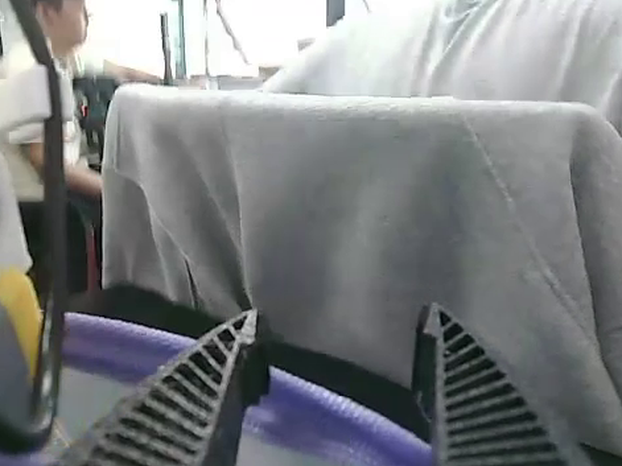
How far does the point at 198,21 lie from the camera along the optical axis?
8.985 feet

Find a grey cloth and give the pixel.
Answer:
(432, 215)

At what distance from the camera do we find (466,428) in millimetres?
91

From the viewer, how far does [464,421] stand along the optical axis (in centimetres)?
9.2

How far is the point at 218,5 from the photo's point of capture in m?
2.654

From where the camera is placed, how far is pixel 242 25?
2.613 meters

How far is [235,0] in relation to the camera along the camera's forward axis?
2603 mm
